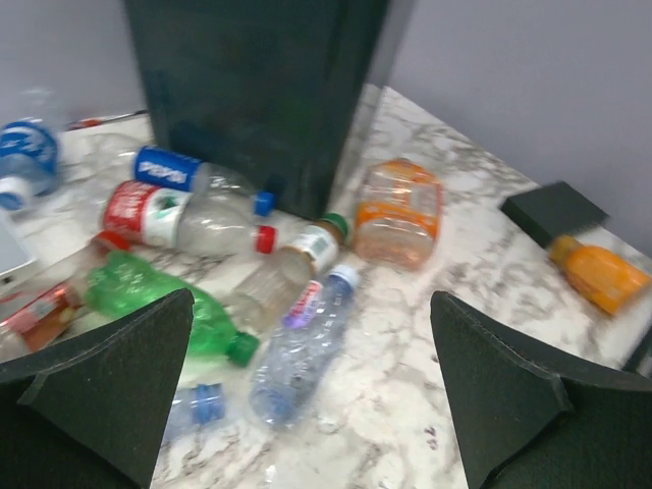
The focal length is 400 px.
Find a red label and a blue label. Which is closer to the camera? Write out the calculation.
Red label: at (125, 208), depth ≈ 42.6 cm
Blue label: at (159, 167), depth ≈ 47.4 cm
Depths: 42.6 < 47.4
Closer: red label
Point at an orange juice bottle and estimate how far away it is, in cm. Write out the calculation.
Pixel: (399, 199)
Endpoints: (359, 202), (439, 222)
Apparent size = √((439 - 359)² + (222 - 202)²) = 82 px
True size ≈ 9.9 cm
Depth = focal length × true size / apparent size = 400 × 9.9 / 82 = 48.3 cm
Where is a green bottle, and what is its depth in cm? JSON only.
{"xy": [123, 285], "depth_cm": 34.6}
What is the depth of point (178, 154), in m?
0.493
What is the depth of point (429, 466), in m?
0.350
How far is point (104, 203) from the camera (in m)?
0.430
